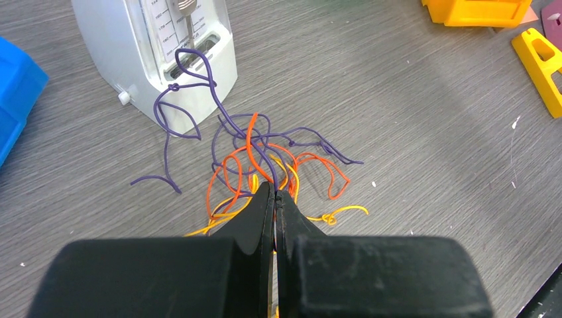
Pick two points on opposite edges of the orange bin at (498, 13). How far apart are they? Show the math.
True size ≈ 12.1 cm
Edges: (429, 13), (524, 13)
Apparent size = 524 − 429 = 95 px
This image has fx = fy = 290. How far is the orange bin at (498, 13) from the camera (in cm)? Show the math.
Depth = focal length × true size / apparent size = 290 × 12.1 / 95 = 36.9 cm
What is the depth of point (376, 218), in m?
0.287
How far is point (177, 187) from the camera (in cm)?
25.2
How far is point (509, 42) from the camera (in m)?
0.416
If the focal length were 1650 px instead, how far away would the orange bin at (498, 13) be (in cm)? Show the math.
Depth = focal length × true size / apparent size = 1650 × 12.1 / 95 = 210.2 cm
